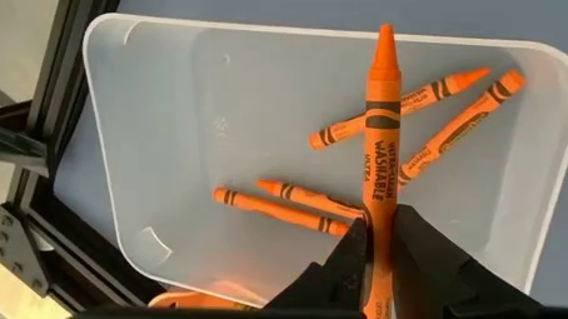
Less than 3.8cm from the camera: is that where the held orange crayon at pixel (379, 169) is?
=> no
Measured from the camera, is point (185, 160) farther than point (486, 184)?
=> yes
Give the depth of point (338, 30) relative to the camera. Measure in centimeters.
=> 19.3
Point (192, 294) or point (94, 54): which one is nearer the camera?
=> point (94, 54)
Could you estimate how far point (235, 174) is from the camera? Measure in centimeters.
=> 25.0
camera to point (158, 177) distance pls
Measure in centimeters.
=> 22.5
how far the held orange crayon at pixel (379, 169) from point (94, 54)
Measure in centimeters.
=> 13.5
